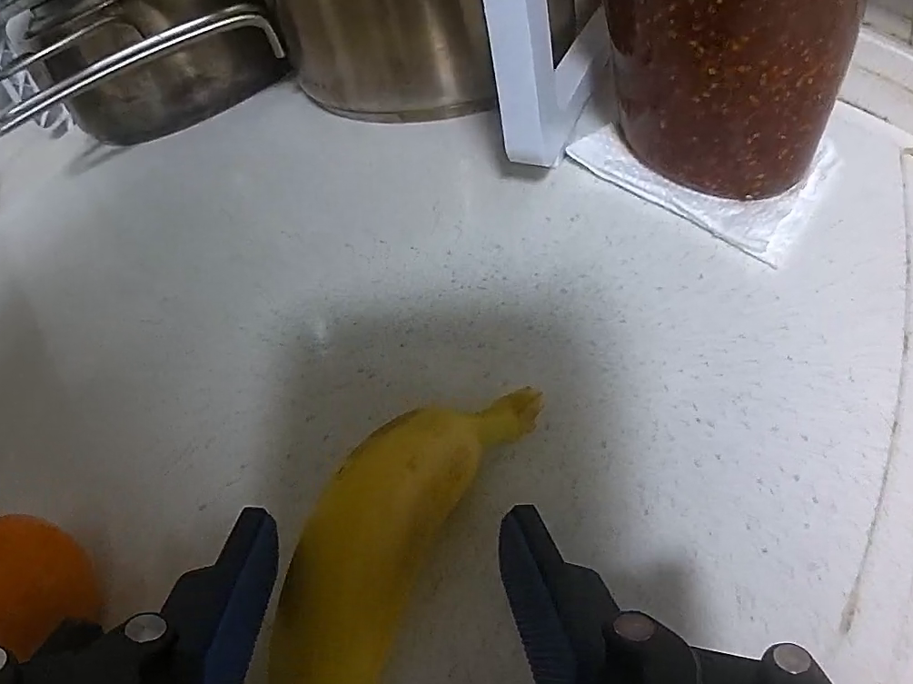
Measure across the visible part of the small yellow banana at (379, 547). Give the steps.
Actual size ≈ 2.6 cm
Edge pixels: (315, 508), (418, 570)
Size in the image = √((418 − 315)² + (570 − 508)²) = 120 px
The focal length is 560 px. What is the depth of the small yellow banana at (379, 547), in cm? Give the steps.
Distance = focal length × actual size ÷ size in the image = 560 × 2.6 ÷ 120 = 12.1 cm
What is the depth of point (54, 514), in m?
0.168
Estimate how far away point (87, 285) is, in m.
0.238
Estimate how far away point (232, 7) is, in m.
0.239
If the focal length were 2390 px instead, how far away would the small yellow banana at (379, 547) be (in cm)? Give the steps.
Distance = focal length × actual size ÷ size in the image = 2390 × 2.6 ÷ 120 = 51.8 cm
